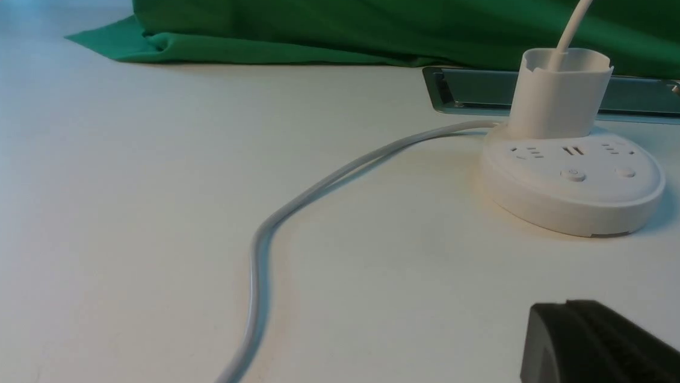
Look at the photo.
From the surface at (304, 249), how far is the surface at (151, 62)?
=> approx 35.2 cm
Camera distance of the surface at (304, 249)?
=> The depth is 35.2 cm.
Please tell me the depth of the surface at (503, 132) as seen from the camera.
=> 43.2 cm.
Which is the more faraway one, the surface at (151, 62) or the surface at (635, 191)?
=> the surface at (151, 62)
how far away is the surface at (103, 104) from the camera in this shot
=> About 51.3 cm from the camera.
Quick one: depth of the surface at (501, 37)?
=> I'd say 60.0 cm.
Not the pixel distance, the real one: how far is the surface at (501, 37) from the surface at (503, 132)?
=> approx 21.4 cm
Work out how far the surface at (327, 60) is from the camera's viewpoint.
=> Maybe 61.6 cm.
